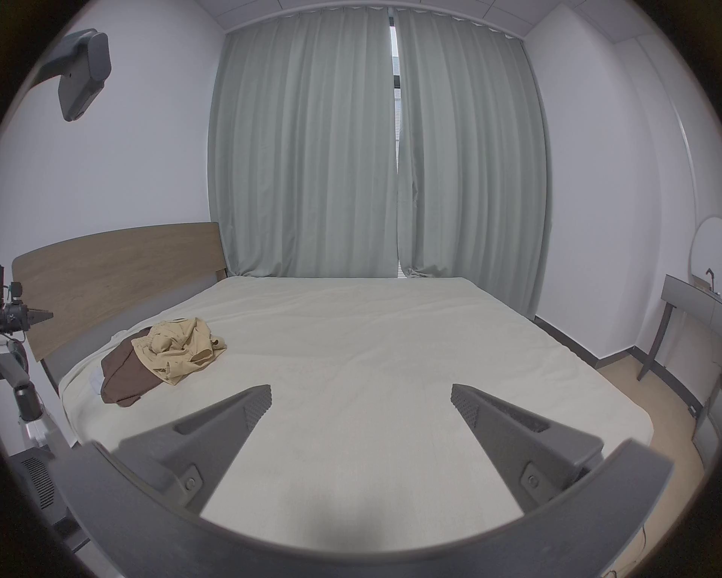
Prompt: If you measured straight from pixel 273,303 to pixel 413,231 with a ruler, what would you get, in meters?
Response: 1.052 meters

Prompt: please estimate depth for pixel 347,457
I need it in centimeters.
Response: 27.6 centimeters

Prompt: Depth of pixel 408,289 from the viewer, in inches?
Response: 45.6 inches

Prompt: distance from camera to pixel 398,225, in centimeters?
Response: 135.5 centimeters

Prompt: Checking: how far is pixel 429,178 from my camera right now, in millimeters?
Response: 1188 millimeters

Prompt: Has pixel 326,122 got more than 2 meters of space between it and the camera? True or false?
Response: false

